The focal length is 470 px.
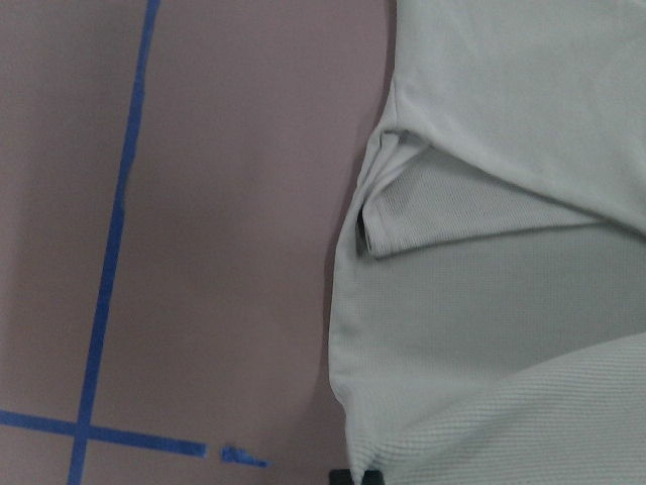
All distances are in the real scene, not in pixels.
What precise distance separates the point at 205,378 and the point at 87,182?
17.0cm

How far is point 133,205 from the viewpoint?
0.350 metres

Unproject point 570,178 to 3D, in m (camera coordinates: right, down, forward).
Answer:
(0.185, -0.050, 0.351)

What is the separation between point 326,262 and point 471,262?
108 mm

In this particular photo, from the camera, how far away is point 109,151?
1.154ft

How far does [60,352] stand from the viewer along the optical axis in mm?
344

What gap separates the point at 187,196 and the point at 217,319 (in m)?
0.094

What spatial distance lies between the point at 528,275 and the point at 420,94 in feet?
0.515

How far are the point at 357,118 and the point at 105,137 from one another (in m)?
0.190

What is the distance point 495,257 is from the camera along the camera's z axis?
348mm

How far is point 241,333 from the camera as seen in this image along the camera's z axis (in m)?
0.346

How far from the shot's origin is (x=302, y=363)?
34.5 centimetres

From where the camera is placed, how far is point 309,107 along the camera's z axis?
0.354 metres

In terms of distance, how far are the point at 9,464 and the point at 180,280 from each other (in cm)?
18.1

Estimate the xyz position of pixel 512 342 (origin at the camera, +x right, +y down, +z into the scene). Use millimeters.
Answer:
(138, 71, 344)

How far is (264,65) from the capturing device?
1.167ft

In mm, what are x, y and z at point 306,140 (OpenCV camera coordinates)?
(-13, -78, 353)

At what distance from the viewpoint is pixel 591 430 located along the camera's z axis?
0.237 metres
